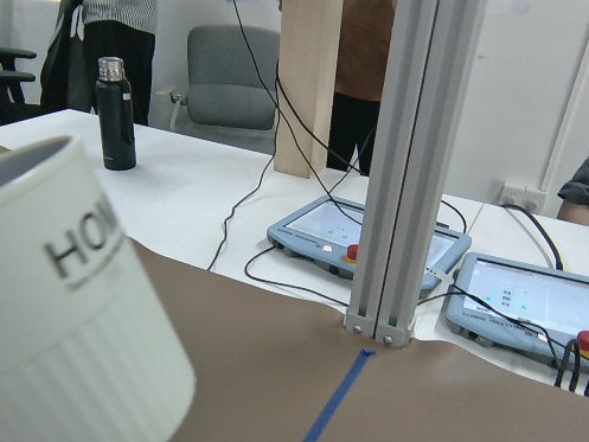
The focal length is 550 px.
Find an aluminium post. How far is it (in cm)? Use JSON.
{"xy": [401, 178], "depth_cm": 47.2}
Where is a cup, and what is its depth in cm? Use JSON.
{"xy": [32, 344], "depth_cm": 13.3}
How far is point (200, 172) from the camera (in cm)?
123.3
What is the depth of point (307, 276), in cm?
86.8
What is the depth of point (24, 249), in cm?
12.7
